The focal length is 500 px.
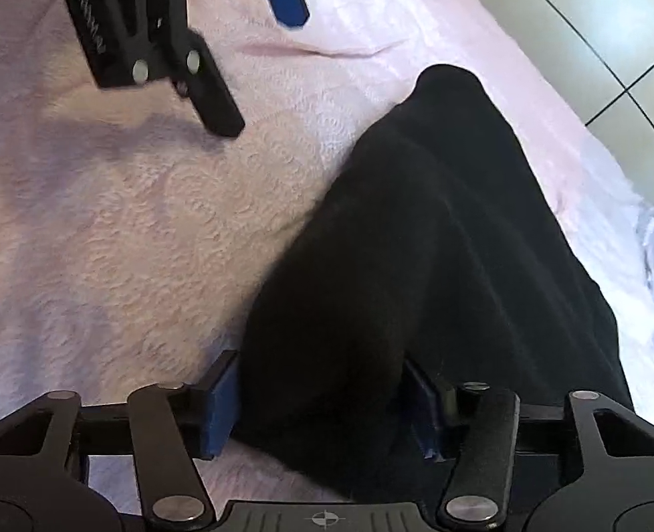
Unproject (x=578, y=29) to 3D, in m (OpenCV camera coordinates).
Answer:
(1.099, -1.022, 1.784)

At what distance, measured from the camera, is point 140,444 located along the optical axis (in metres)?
0.075

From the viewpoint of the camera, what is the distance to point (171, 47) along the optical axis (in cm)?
13.6

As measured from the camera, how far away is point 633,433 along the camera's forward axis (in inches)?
2.86

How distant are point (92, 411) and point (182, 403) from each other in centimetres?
1.9

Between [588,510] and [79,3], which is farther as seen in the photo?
[79,3]

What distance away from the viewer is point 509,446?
7.6 centimetres

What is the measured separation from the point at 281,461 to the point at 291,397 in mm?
22

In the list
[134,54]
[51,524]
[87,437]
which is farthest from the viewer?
[134,54]

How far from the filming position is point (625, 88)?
1.784 m

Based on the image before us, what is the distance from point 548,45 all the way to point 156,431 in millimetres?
2284

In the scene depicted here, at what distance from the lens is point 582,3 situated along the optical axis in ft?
5.668

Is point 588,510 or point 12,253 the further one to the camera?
point 12,253

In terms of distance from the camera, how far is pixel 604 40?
5.732 ft

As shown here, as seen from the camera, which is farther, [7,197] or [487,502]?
[7,197]

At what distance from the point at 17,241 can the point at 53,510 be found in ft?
0.388

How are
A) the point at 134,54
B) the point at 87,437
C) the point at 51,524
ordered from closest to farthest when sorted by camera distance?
the point at 51,524 → the point at 87,437 → the point at 134,54

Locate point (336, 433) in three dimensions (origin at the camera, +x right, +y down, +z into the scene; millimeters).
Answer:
(3, 50, 141)

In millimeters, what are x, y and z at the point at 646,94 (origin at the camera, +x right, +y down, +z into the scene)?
(1394, -736, 1745)

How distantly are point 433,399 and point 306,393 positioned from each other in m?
0.042

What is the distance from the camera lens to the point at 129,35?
12.2cm

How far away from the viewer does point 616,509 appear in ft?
0.167
